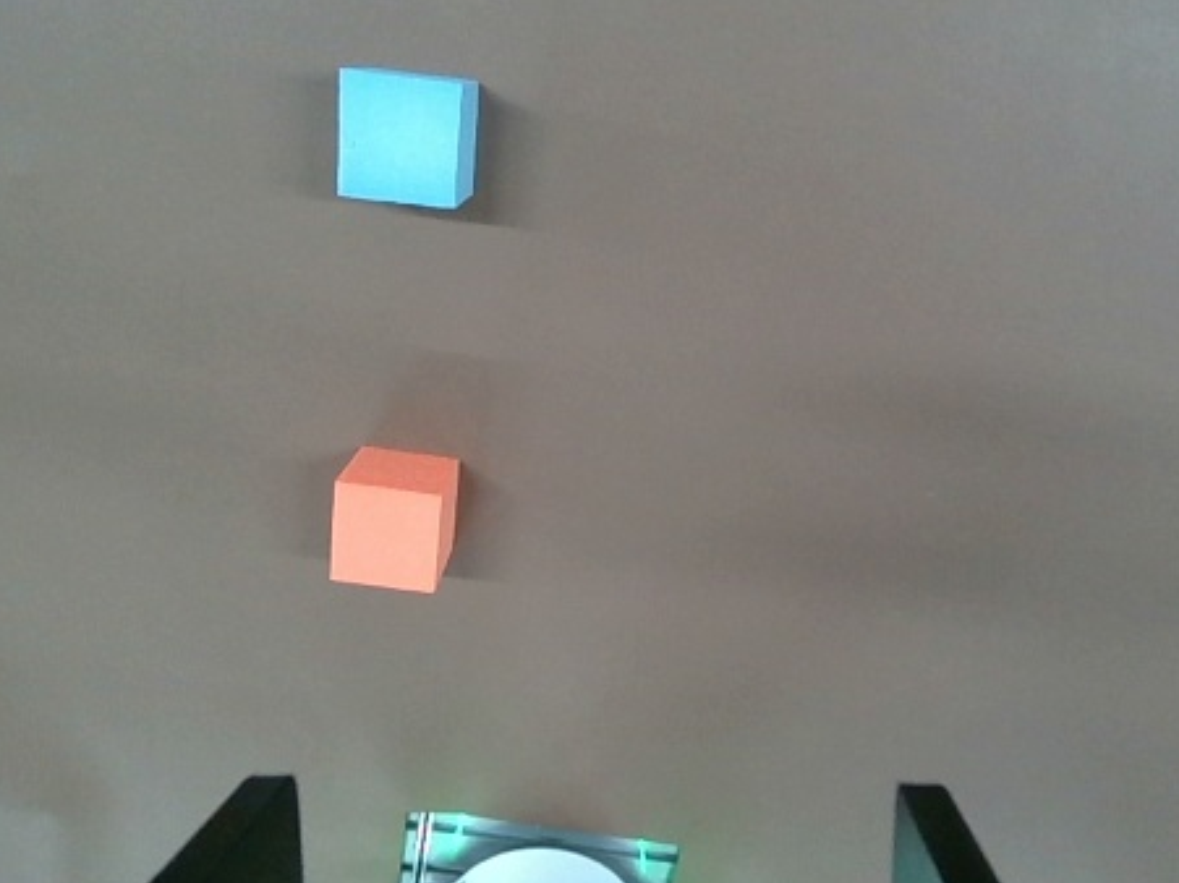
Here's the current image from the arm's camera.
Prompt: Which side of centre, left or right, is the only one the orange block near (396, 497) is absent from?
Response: right

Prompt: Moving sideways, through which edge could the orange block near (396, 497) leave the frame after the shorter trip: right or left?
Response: left

